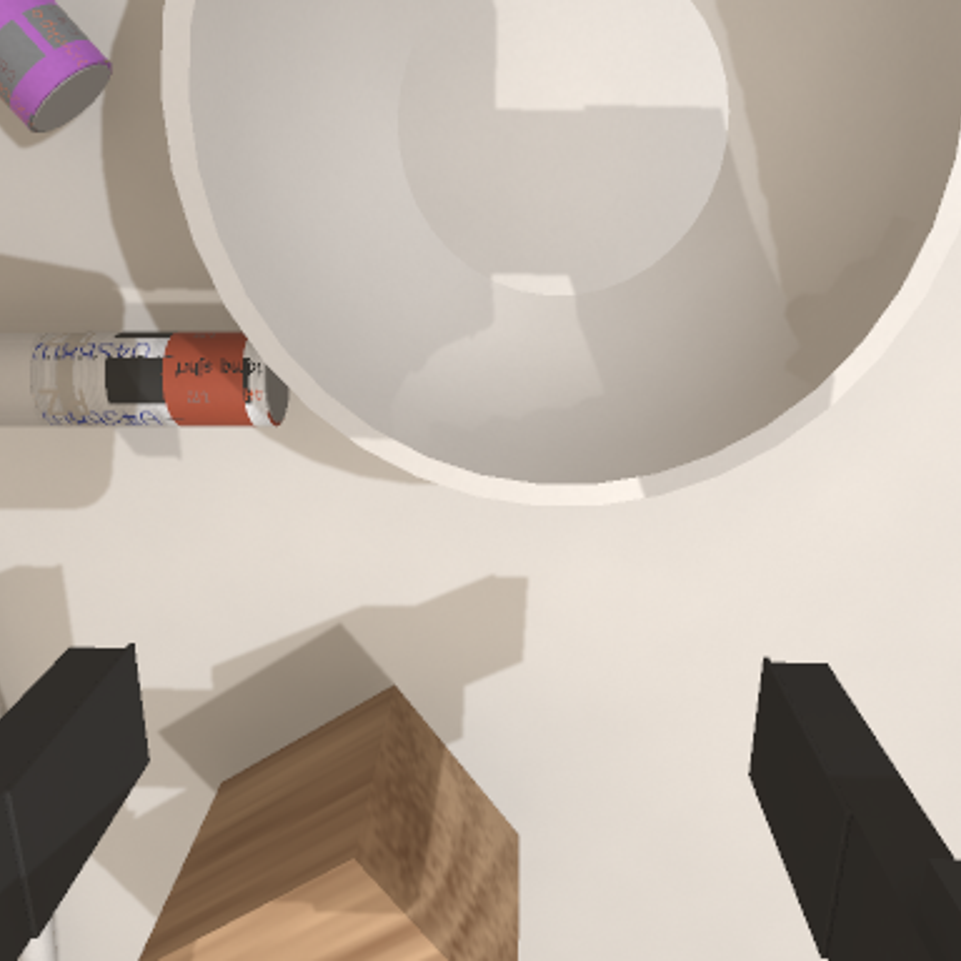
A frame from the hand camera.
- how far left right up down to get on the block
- left: 0.6 inches, down: 1.3 inches
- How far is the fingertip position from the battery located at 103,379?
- 2.8 inches
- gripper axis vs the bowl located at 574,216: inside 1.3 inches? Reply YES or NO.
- NO
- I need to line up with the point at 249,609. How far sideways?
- left: 1.6 inches
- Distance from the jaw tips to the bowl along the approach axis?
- 1.8 inches
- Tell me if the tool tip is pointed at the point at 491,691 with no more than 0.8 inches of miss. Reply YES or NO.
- NO
